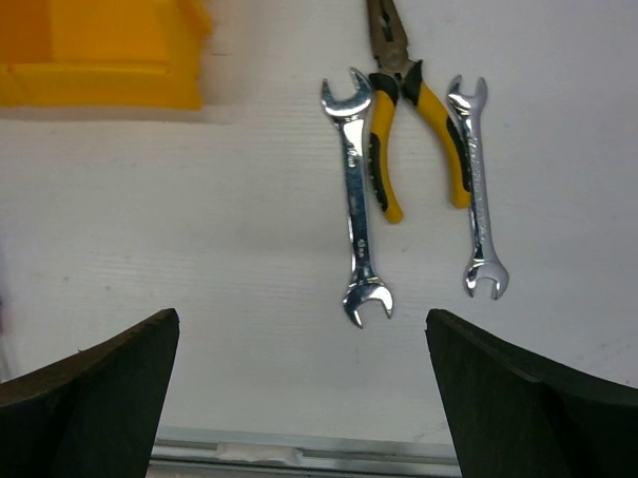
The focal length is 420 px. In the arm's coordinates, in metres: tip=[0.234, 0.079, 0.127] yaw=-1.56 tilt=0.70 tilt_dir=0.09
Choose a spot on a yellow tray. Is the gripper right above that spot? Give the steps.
Yellow tray: at (32, 52)
Spot straight below the gripper: (316, 259)
Offset right in the image ≈ -0.173 m
Offset up in the image ≈ 0.135 m
Image right, in the arm's axes = (cos(yaw), sin(yaw)) = (cos(-1.56), sin(-1.56)) = (0.011, -1.000)
Image up, in the arm's axes = (-sin(yaw), cos(yaw)) = (1.000, 0.011)
Move = offset right × image right + offset up × image up = -0.173 × (0.011, -1.000) + 0.135 × (1.000, 0.011) = (0.133, 0.174) m
Goal = tip + move = (0.234, 0.079) + (0.133, 0.174) = (0.367, 0.253) m
Distance to move = √(0.133² + 0.174²) = 0.219 m
Lined up (within 0.02 m)? 0.219 ≥ 0.02, so no
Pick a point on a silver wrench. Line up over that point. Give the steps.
Silver wrench: at (484, 266)
Spot straight below the gripper: (316, 259)
Offset right in the image ≈ 0.115 m
Offset up in the image ≈ -0.005 m
Image right, in the arm's axes = (cos(yaw), sin(yaw)) = (cos(-1.56), sin(-1.56)) = (0.011, -1.000)
Image up, in the arm's axes = (-sin(yaw), cos(yaw)) = (1.000, 0.011)
Move = offset right × image right + offset up × image up = 0.115 × (0.011, -1.000) + (-0.005) × (1.000, 0.011) = (-0.004, -0.115) m
Goal = tip + move = (0.234, 0.079) + (-0.004, -0.115) = (0.230, -0.036) m
Distance to move = √((-0.004)² + (-0.115)²) = 0.115 m
Lined up already (within 0.02 m)? 0.115 ≥ 0.02, so no
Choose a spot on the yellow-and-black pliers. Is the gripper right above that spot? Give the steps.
Yellow-and-black pliers: at (400, 74)
Spot straight below the gripper: (316, 259)
Offset right in the image ≈ 0.054 m
Offset up in the image ≈ 0.118 m
Image right, in the arm's axes = (cos(yaw), sin(yaw)) = (cos(-1.56), sin(-1.56)) = (0.011, -1.000)
Image up, in the arm's axes = (-sin(yaw), cos(yaw)) = (1.000, 0.011)
Move = offset right × image right + offset up × image up = 0.054 × (0.011, -1.000) + 0.118 × (1.000, 0.011) = (0.119, -0.053) m
Goal = tip + move = (0.234, 0.079) + (0.119, -0.053) = (0.353, 0.026) m
Distance to move = √(0.119² + (-0.053)²) = 0.130 m
Lined up (within 0.02 m)? 0.130 ≥ 0.02, so no
